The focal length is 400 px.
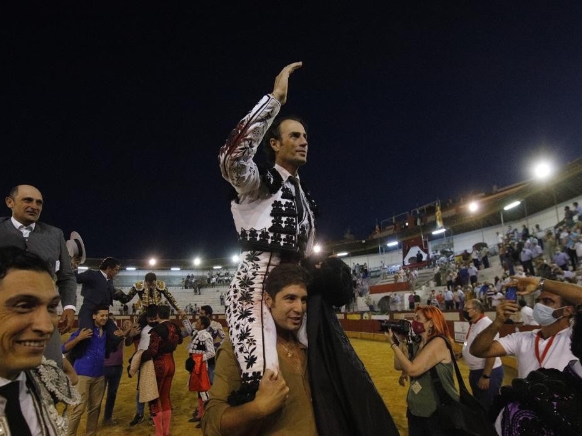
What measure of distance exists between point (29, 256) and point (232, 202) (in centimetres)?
101

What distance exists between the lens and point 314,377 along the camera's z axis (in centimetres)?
198

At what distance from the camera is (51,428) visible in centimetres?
154

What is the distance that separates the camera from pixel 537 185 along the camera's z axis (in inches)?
984

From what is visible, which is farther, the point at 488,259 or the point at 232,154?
the point at 488,259

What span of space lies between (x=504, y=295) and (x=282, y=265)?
14.9 metres

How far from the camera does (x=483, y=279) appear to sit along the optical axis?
24.0m

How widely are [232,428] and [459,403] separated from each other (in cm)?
223

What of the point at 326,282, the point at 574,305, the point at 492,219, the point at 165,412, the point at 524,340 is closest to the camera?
the point at 326,282

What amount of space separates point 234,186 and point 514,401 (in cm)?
162

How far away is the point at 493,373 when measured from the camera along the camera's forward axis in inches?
231

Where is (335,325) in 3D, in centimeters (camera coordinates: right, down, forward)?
(24, 58, 216)

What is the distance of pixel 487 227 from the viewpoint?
3255 centimetres

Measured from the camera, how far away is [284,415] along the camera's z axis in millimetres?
1960

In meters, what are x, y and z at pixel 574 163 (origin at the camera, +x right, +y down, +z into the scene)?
(15.27, -2.91, 22.01)

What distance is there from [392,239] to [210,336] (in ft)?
110

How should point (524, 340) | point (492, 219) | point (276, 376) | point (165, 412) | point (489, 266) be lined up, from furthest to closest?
point (492, 219) → point (489, 266) → point (165, 412) → point (524, 340) → point (276, 376)

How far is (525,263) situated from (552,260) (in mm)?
1096

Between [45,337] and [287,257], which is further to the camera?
[287,257]

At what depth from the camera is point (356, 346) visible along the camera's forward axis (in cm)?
1841

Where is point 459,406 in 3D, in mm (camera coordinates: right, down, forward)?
(1301, 1460, 3144)

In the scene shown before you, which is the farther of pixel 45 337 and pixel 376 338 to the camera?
pixel 376 338

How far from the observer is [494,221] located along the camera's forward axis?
31868 mm
